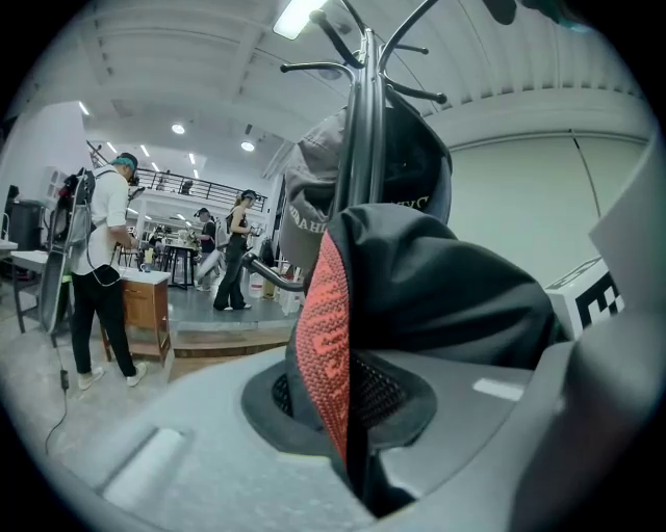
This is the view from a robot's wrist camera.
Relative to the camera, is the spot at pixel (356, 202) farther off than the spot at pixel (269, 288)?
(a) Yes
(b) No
b
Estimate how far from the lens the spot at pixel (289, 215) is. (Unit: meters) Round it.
0.2 m.
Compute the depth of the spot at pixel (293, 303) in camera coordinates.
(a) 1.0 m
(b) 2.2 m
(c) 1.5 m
b
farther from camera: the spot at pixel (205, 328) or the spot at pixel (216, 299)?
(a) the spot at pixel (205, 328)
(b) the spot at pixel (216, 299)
b
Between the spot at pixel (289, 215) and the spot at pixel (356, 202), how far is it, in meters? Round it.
0.1 m.
